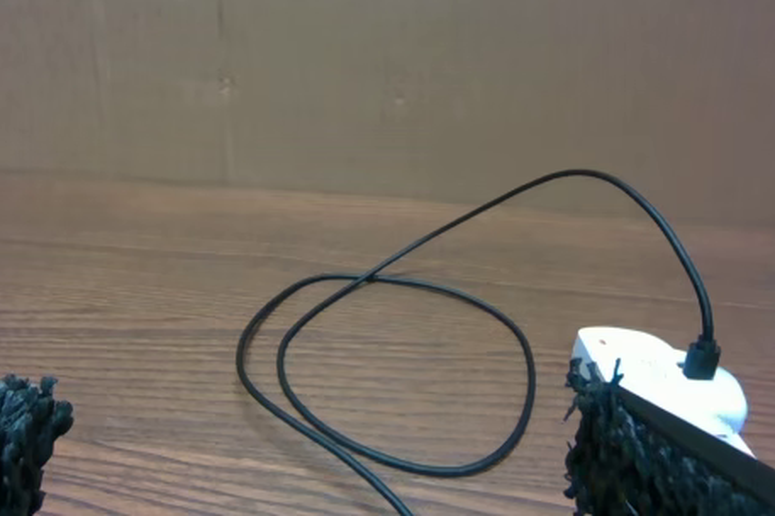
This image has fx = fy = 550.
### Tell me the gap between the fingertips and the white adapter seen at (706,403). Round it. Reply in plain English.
About 0.27m from the white adapter seen at (706,403).

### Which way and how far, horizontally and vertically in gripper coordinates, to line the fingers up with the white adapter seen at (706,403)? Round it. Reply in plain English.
It's 0.19m right and 0.13m down.

